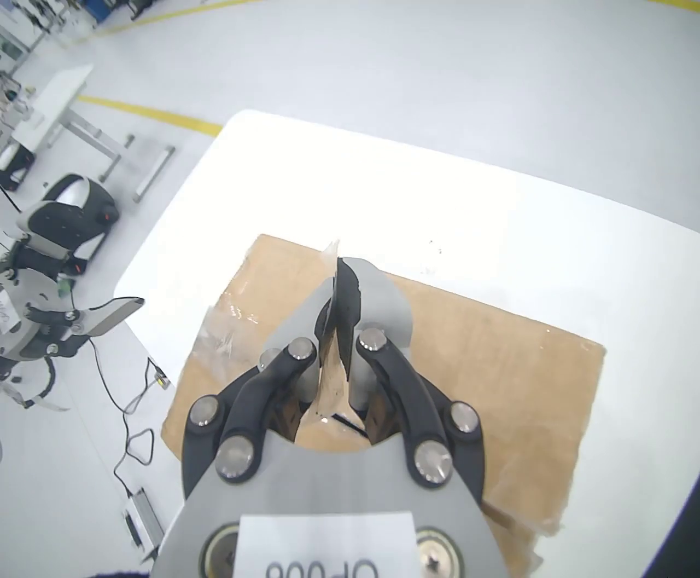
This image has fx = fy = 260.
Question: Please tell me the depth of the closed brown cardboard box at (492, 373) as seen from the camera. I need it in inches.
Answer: 6.8

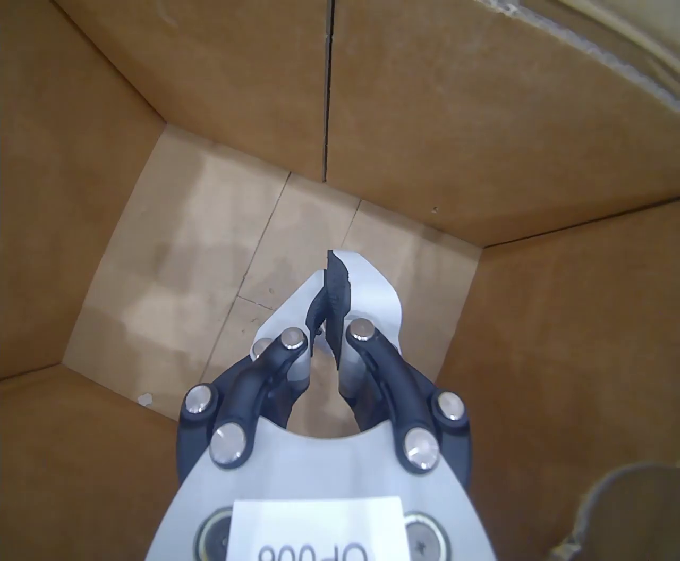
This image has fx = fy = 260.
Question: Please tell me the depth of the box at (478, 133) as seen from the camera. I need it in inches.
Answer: 3.8

